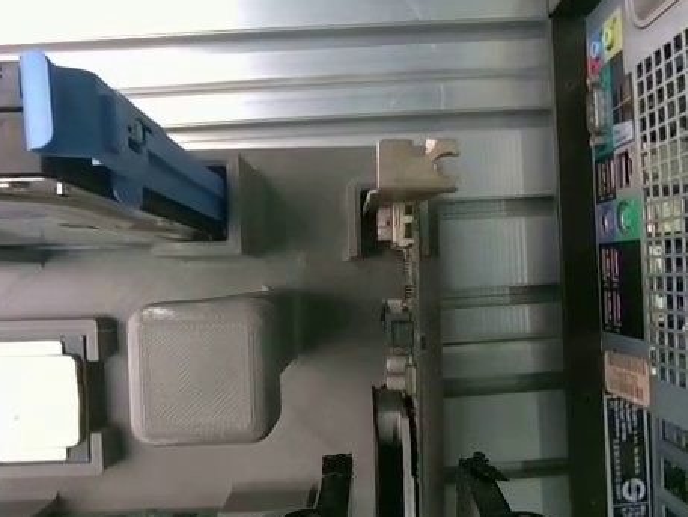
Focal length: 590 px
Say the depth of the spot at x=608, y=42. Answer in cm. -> ~22.5 centimeters
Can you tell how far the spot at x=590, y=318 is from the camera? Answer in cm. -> ~24.3 centimeters
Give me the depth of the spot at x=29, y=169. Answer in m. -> ~0.111 meters
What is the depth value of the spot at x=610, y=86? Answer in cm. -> ~22.5 centimeters
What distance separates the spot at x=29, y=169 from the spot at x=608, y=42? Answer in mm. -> ~206 millimeters
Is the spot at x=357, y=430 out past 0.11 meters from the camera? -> Yes
